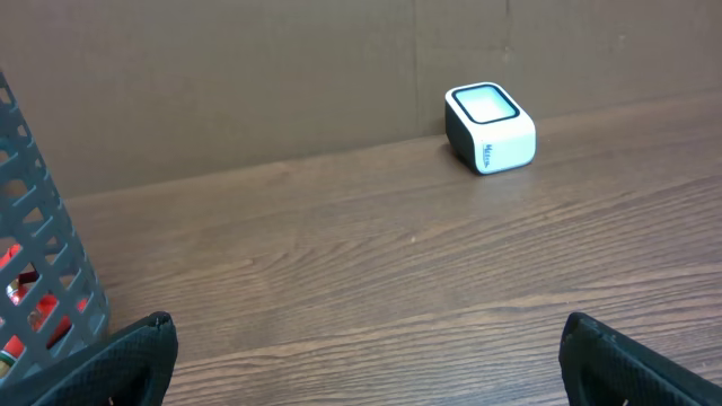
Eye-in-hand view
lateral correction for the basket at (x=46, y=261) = left
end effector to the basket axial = 12.3 centimeters
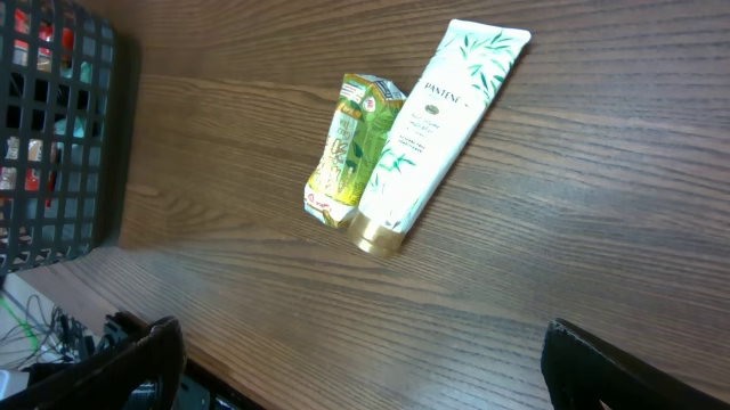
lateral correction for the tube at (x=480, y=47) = right
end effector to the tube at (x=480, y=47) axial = 25.0 centimeters
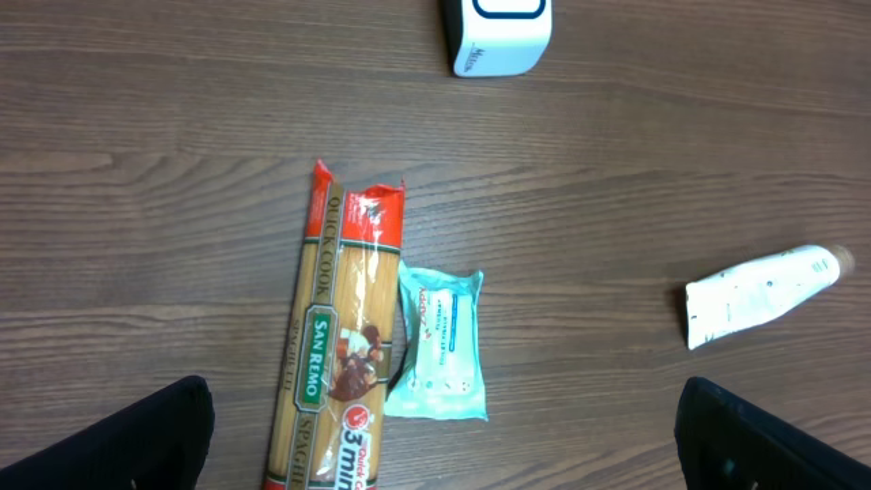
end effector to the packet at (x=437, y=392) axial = 19.9 centimeters
